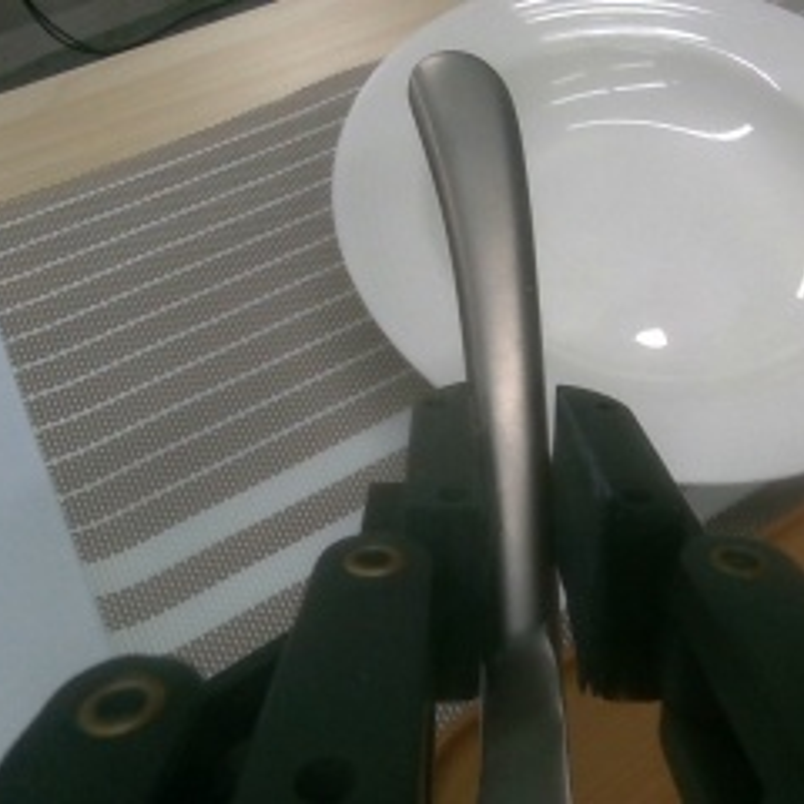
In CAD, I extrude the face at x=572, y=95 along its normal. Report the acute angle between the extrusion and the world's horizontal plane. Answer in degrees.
about 54 deg
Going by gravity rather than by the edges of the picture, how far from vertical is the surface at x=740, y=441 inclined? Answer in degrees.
about 77 deg
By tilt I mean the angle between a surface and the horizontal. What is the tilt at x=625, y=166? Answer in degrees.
about 9 deg
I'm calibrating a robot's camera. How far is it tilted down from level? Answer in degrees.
about 60 deg
